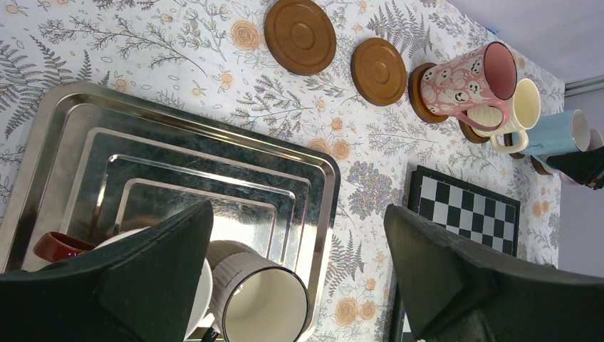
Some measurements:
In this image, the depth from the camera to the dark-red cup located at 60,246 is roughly 23.6 centimetres.
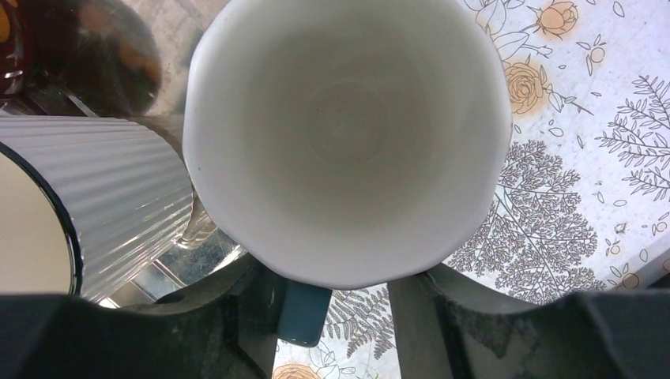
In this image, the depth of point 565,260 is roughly 20.9 centimetres.
